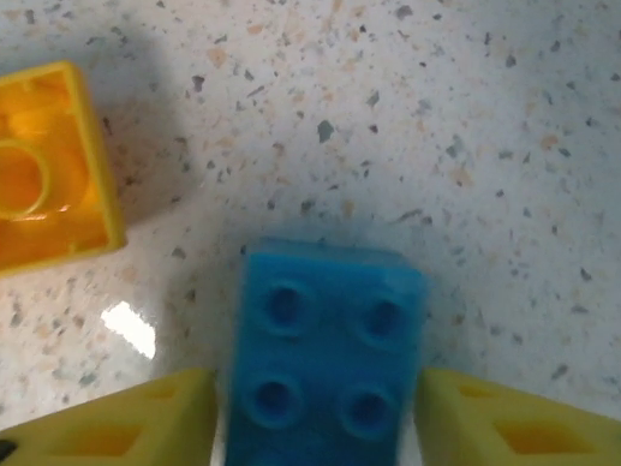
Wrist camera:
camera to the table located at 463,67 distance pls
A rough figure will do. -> Around 95 mm.
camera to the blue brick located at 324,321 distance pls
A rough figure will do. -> Around 82 mm.
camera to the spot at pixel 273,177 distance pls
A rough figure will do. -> Around 98 mm.
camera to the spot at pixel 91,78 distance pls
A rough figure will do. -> Around 95 mm.
